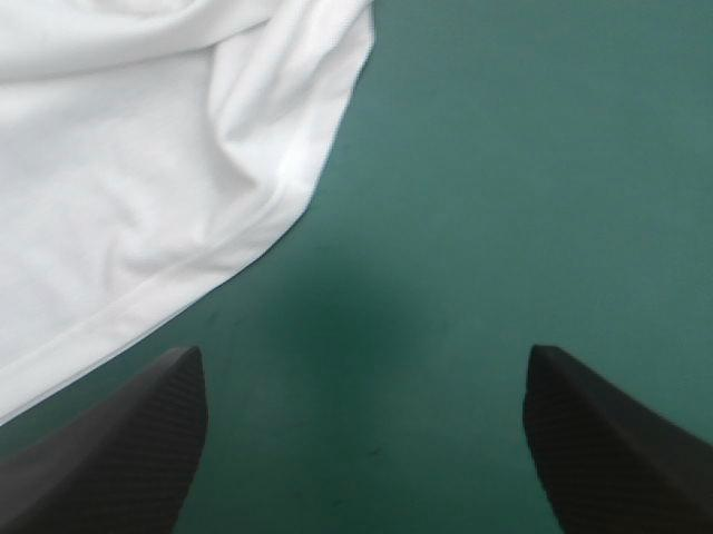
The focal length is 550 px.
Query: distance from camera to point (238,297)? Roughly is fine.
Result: 11 in.
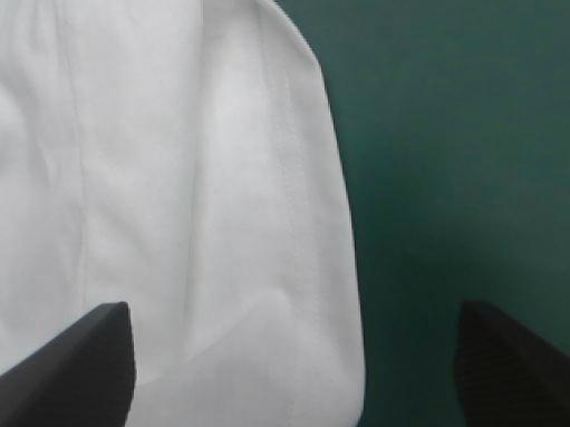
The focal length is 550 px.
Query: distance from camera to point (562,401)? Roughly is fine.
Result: 3 in.
